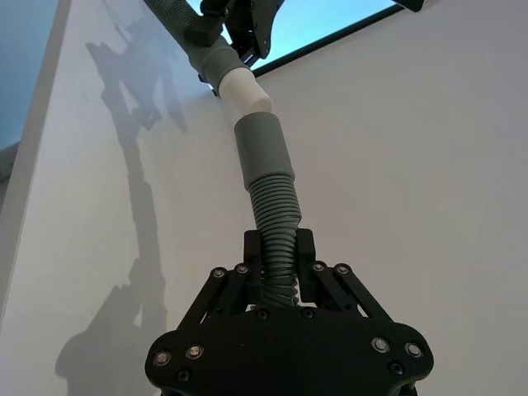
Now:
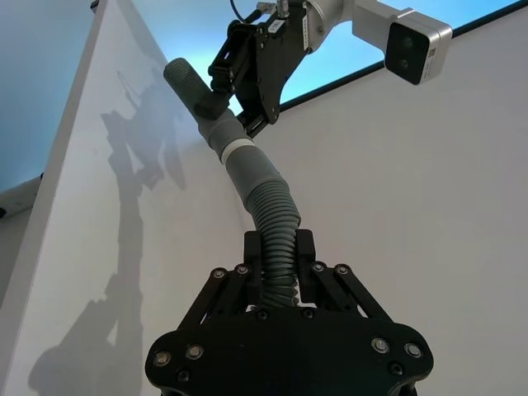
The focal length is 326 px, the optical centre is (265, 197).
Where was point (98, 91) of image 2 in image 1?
[82, 19]
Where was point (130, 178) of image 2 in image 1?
[126, 118]
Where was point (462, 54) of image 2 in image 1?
out of view
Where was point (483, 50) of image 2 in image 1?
out of view
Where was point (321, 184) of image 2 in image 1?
[324, 131]
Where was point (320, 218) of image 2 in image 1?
[324, 166]
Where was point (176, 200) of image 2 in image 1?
[176, 144]
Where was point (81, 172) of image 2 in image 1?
[70, 108]
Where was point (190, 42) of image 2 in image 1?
out of view
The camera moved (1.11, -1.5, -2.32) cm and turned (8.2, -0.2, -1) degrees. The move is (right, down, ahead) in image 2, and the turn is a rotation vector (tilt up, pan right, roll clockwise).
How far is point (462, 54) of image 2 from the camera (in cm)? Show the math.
Same point in image 1: out of view, so can't triangulate
Estimated depth ≈ 139.8 cm
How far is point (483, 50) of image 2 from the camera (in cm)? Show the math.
Same point in image 1: out of view, so can't triangulate
Estimated depth ≈ 135.8 cm
